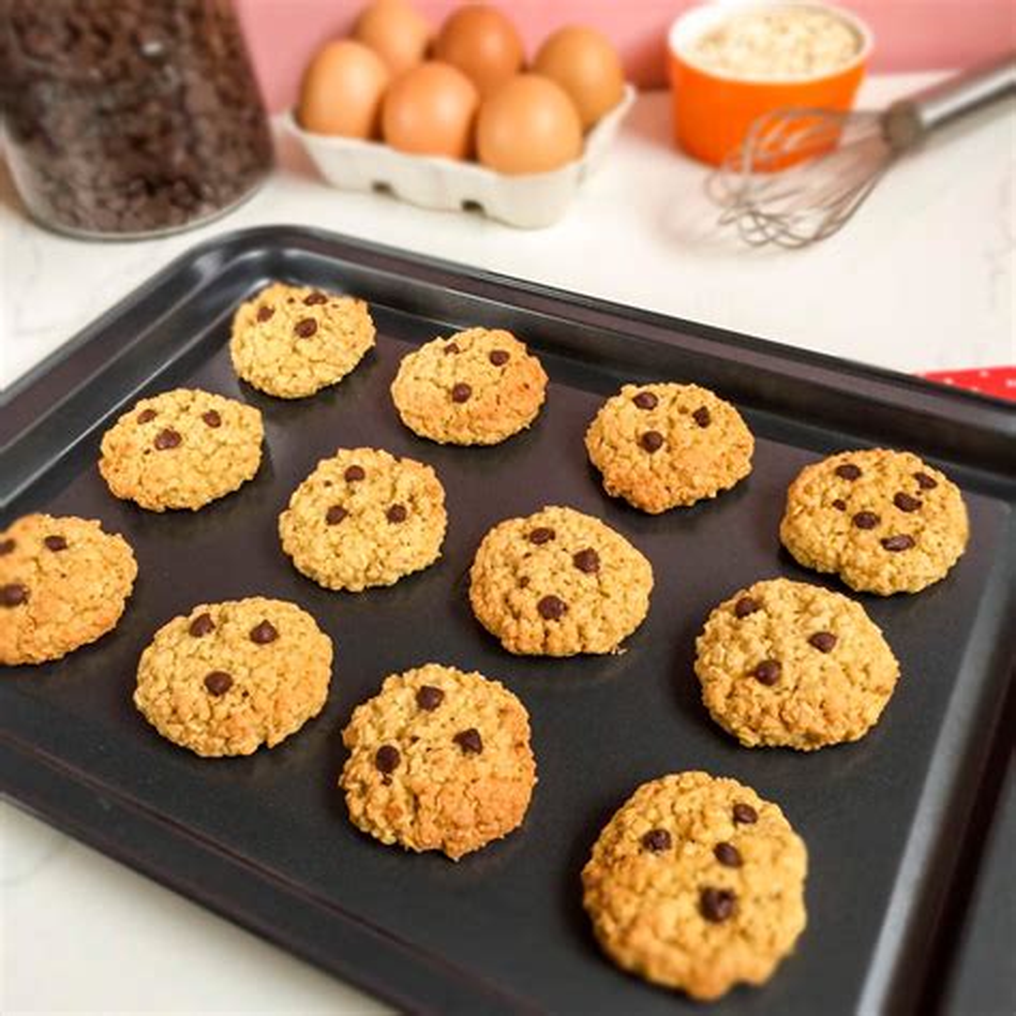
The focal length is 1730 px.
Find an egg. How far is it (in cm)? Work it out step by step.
Position in the image: (528, 127)
Opposite edges: (476, 140), (577, 116)
Size in pixels = sqrt((577 - 476)**2 + (140 - 116)**2) = 104 px
Actual size ~ 4.5 cm
Depth = focal length * actual size / size in pixels = 1730 * 4.5 / 104 = 74.9 cm
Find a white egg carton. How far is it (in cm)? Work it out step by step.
Position in the image: (461, 176)
Opposite edges: (311, 159), (586, 176)
Size in pixels = sqrt((586 - 311)**2 + (176 - 159)**2) = 276 px
Actual size ~ 12.3 cm
Depth = focal length * actual size / size in pixels = 1730 * 12.3 / 276 = 77.1 cm
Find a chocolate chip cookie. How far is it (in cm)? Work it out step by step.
Position in the image: (697, 886)
Opposite edges: (599, 839), (800, 933)
Size in pixels = sqrt((800 - 599)**2 + (933 - 839)**2) = 222 px
Actual size ~ 7.0 cm
Depth = focal length * actual size / size in pixels = 1730 * 7.0 / 222 = 54.5 cm
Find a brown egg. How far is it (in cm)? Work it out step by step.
Position in the image: (584, 69)
Opposite edges: (556, 33), (611, 108)
Size in pixels = sqrt((611 - 556)**2 + (108 - 33)**2) = 93 px
Actual size ~ 4.2 cm
Depth = focal length * actual size / size in pixels = 1730 * 4.2 / 93 = 78.1 cm
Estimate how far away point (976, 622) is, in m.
0.604
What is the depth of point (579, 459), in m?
0.667
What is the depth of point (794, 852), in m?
0.547
